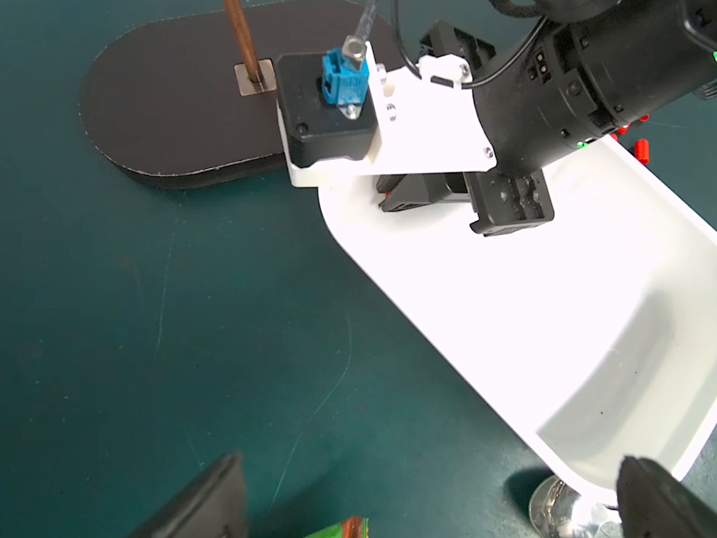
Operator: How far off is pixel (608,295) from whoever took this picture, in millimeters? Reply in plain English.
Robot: The range from the camera to pixel (608,295) is 256 millimeters.
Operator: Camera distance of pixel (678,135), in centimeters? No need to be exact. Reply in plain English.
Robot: Along the camera's viewing axis, pixel (678,135) is 29 centimeters out.
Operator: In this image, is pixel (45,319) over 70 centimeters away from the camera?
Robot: no
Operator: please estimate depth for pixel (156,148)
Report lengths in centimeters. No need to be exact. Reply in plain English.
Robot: The depth of pixel (156,148) is 28 centimeters.
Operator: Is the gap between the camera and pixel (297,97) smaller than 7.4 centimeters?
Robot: no
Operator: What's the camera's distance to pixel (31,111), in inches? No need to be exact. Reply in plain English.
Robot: The range from the camera to pixel (31,111) is 12 inches.
